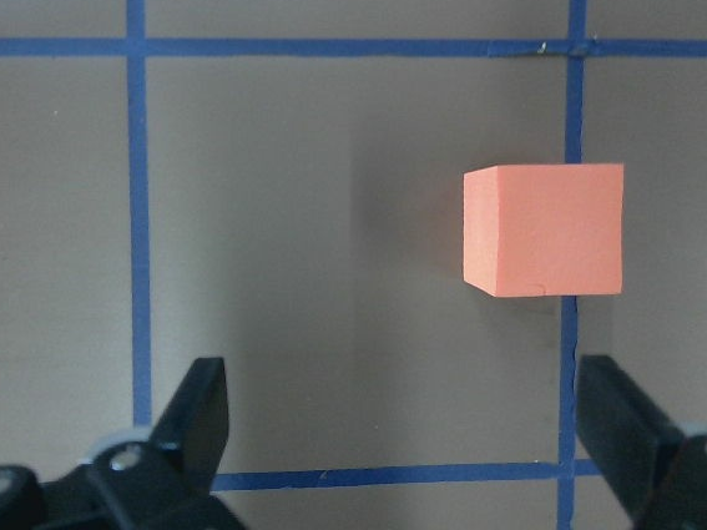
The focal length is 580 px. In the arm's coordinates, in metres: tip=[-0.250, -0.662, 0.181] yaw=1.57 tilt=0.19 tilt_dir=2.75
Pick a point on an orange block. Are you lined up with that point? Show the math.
Orange block: at (543, 223)
Where the gripper would land: (364, 288)
Gap right in the picture: about 0.079 m
Gap up in the picture: about 0.036 m
Picture right, in the arm's axes = (cos(yaw), sin(yaw)) = (cos(1.57), sin(1.57)) = (0.001, 1.000)
Picture up, in the arm's axes = (-sin(yaw), cos(yaw)) = (-1.000, 0.001)
Move = gap right * picture right + gap up * picture up = 0.079 * (0.001, 1.000) + 0.036 * (-1.000, 0.001) = (-0.036, 0.079) m
Target = tip + move = (-0.250, -0.662) + (-0.036, 0.079) = (-0.286, -0.583) m
Length of the move = sqrt((-0.036)^2 + 0.079^2) = 0.087 m
Lined up (within 0.02 m)? 0.087 >= 0.02, so no
